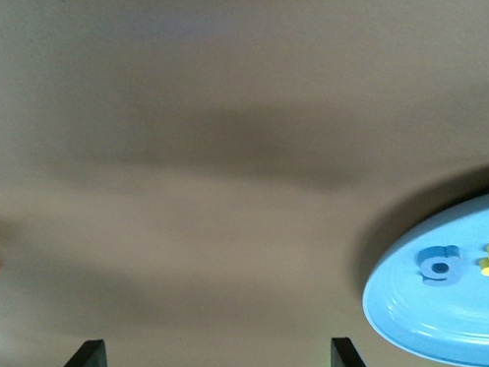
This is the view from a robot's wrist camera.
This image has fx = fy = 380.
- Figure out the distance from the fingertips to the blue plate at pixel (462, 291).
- 18.7cm
